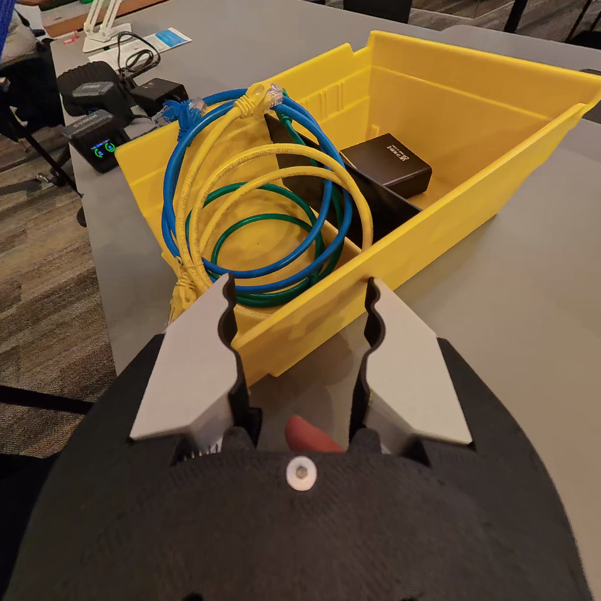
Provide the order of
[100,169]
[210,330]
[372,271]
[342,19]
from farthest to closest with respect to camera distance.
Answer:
[342,19] > [100,169] > [372,271] > [210,330]

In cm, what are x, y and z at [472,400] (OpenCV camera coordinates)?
(4.7, 2.7, 6.8)

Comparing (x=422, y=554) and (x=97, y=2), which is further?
(x=97, y=2)

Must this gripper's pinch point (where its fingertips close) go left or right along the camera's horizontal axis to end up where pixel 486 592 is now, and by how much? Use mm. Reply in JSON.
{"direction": "right", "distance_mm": 27}

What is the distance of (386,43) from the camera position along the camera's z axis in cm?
24.0

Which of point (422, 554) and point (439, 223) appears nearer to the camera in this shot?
point (422, 554)

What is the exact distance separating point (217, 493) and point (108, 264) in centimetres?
32.3

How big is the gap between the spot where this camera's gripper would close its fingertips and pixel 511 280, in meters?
0.184

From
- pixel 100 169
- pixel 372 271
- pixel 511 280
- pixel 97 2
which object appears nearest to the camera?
pixel 372 271

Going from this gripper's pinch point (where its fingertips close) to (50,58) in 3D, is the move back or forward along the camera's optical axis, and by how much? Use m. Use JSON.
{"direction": "forward", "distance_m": 1.125}

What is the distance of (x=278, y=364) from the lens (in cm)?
16.5

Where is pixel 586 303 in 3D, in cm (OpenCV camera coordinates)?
(21.7, 0.2, 19.1)

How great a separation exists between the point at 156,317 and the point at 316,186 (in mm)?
192

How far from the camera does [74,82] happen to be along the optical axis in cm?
56.3

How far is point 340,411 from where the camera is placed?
0.177 meters

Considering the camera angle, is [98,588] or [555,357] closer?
[98,588]

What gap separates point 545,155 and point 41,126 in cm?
224.4

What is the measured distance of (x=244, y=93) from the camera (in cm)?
19.0

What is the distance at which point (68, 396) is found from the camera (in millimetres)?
964

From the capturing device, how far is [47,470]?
230 millimetres

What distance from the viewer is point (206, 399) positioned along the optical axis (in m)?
0.067

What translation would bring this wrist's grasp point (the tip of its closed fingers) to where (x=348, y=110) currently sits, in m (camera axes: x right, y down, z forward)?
(0.052, -0.193, 0.124)

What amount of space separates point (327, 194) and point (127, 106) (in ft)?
1.845

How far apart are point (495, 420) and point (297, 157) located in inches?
8.81

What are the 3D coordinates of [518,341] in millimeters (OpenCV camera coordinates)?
(160, 30, 184)

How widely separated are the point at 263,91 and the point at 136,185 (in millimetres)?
125

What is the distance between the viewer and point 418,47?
0.221 m
